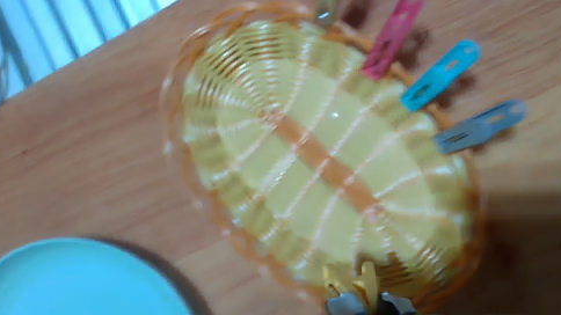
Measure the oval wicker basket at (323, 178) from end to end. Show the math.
Actual span ≈ 21.9 cm
Opposite edges: (199, 29), (447, 297)
Span in the image = √((447 - 199)² + (297 - 29)²) = 365 px
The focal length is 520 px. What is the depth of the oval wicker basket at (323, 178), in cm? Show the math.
Depth = focal length · actual span / span in the image = 520 · 21.9 / 365 = 31.2 cm
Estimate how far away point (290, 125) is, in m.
0.35
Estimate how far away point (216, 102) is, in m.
0.35
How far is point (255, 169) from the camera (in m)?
0.35
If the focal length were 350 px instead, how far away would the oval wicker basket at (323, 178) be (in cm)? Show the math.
Depth = focal length · actual span / span in the image = 350 · 21.9 / 365 = 21.0 cm
